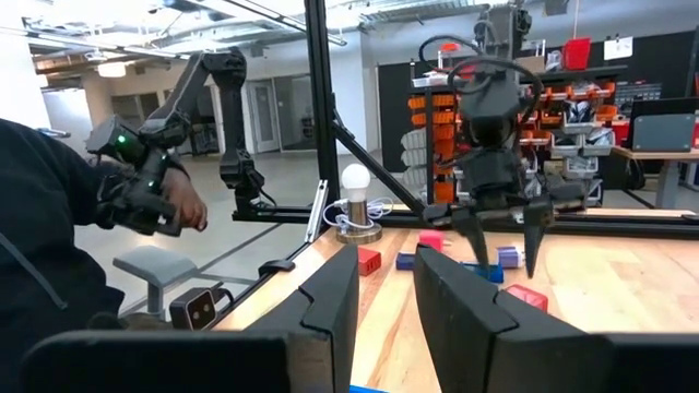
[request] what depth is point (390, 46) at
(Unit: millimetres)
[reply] 5131 mm
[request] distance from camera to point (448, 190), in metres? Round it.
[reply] 2.71 m
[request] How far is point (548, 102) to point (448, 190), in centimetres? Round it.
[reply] 94 cm
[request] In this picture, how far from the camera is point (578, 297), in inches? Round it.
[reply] 18 in
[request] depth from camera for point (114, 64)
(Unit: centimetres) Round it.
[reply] 506 cm
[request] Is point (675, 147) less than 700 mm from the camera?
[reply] nope
